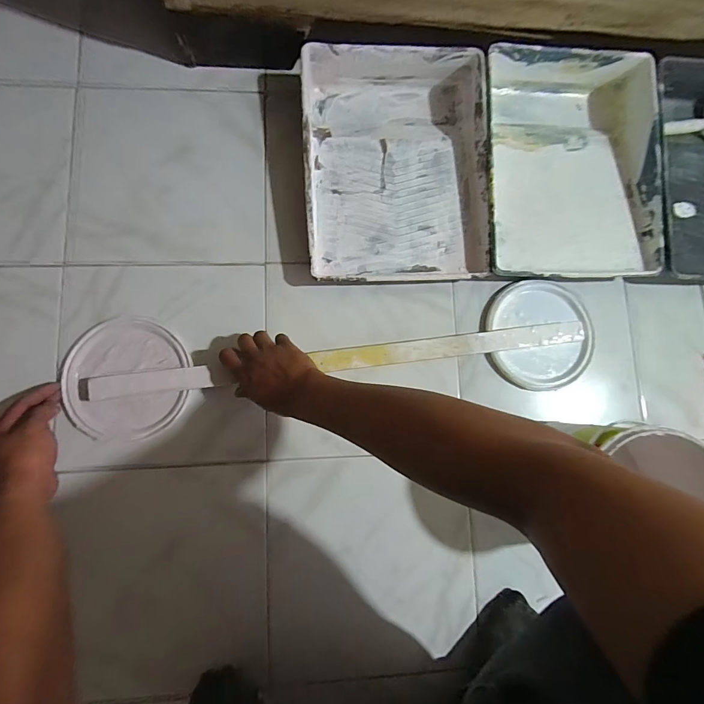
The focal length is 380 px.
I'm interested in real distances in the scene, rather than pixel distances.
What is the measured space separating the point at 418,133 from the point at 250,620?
0.778 metres

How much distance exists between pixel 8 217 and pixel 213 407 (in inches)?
16.59

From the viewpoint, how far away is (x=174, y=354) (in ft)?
1.817

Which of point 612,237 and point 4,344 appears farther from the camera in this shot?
point 612,237

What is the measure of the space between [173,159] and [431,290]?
0.470 m

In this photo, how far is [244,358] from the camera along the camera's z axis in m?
0.488

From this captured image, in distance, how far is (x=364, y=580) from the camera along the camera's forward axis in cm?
55.1

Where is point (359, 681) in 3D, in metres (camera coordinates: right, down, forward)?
(0.011, 0.483, 0.563)

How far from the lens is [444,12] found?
0.535m

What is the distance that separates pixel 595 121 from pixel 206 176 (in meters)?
0.697

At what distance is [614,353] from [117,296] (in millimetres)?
806

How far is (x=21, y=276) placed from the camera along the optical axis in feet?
1.814

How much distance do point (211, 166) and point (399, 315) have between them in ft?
1.276

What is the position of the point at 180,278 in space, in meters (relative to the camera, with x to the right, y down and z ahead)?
(-0.260, -0.111, 0.571)

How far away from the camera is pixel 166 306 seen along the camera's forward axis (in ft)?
1.851

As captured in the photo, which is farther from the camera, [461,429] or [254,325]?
[254,325]

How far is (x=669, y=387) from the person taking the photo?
0.675 meters

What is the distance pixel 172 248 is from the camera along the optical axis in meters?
0.577

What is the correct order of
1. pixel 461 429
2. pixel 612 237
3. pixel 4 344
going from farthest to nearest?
pixel 612 237 → pixel 4 344 → pixel 461 429

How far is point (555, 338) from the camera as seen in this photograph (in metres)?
0.584

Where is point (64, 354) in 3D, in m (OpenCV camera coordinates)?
(-0.417, 0.005, 0.542)

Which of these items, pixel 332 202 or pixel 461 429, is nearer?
pixel 461 429

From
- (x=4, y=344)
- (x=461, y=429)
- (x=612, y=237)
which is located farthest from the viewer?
(x=612, y=237)
